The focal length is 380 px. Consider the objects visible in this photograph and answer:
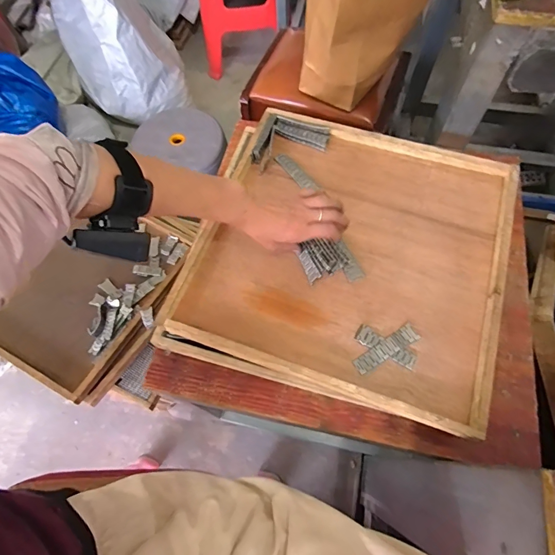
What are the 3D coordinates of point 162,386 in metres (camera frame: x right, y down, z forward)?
(-0.152, 0.144, 0.499)

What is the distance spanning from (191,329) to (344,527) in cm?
27.2

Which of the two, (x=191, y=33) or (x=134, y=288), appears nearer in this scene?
(x=134, y=288)

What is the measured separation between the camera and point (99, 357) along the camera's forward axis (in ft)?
2.392

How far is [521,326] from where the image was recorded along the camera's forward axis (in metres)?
0.515

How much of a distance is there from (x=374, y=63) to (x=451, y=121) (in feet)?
0.794

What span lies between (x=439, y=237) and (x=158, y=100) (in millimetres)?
1161

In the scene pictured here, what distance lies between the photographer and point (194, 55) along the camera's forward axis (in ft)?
5.604

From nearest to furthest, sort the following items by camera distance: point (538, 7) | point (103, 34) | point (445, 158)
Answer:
point (538, 7)
point (445, 158)
point (103, 34)

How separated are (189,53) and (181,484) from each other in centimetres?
178.2

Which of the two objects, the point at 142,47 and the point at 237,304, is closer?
the point at 237,304

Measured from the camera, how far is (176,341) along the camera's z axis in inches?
19.40

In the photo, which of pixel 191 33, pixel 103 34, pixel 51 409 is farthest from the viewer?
pixel 191 33

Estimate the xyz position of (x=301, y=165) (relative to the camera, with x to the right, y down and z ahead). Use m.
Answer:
(0.038, -0.181, 0.604)

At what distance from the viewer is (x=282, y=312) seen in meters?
0.489

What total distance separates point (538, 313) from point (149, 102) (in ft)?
4.270

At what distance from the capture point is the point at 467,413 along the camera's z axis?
0.425 meters

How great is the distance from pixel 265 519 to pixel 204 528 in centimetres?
6.4

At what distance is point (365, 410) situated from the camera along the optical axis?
474 mm

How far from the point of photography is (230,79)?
1.497 meters

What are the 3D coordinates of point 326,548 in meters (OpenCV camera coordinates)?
(0.048, 0.263, 0.365)

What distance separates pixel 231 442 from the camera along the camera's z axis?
3.036 ft

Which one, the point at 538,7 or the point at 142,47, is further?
the point at 142,47
